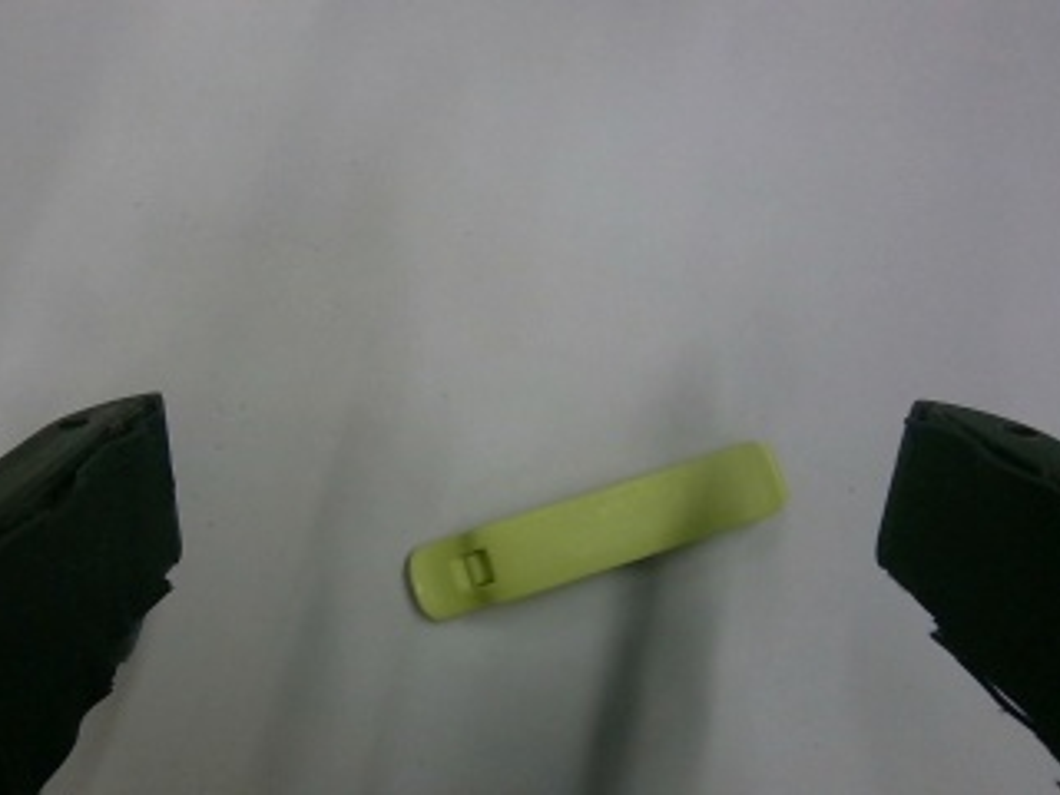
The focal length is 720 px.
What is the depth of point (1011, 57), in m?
0.159
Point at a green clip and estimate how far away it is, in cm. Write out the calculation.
Pixel: (544, 548)
Edge pixels: (412, 590), (781, 473)
Apparent size = √((781 - 412)² + (590 - 473)²) = 387 px
Actual size ≈ 6.7 cm
Depth = focal length × actual size / apparent size = 720 × 6.7 / 387 = 12.5 cm
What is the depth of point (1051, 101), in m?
0.156
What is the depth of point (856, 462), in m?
0.135
